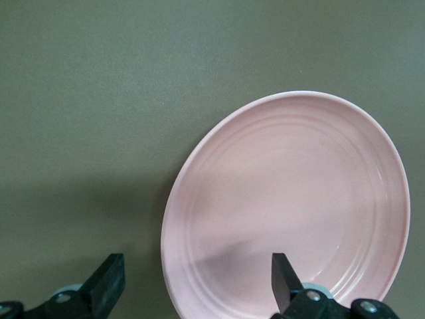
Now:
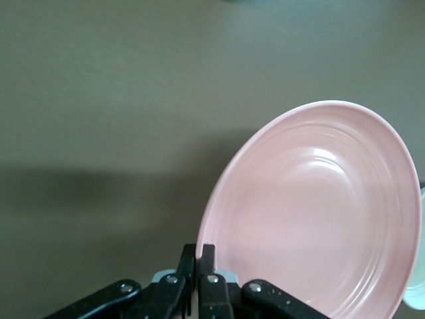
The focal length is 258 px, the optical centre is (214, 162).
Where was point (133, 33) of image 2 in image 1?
out of view
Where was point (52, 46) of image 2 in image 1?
out of view
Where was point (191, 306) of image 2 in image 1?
on the gripper
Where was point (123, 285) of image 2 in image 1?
on the gripper
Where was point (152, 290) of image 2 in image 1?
on the gripper
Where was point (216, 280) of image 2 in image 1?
on the gripper
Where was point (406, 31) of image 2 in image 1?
out of view
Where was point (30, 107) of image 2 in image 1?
[300, 34]
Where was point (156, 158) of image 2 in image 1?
[396, 66]
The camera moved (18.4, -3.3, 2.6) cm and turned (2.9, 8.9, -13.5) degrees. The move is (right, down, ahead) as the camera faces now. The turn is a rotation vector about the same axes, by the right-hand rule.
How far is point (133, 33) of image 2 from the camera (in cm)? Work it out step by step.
Same point in image 1: out of view, so can't triangulate
Depth by eye ≈ 20.1 cm
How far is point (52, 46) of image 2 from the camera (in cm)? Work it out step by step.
Same point in image 1: out of view, so can't triangulate
Depth by eye ≈ 18.1 cm
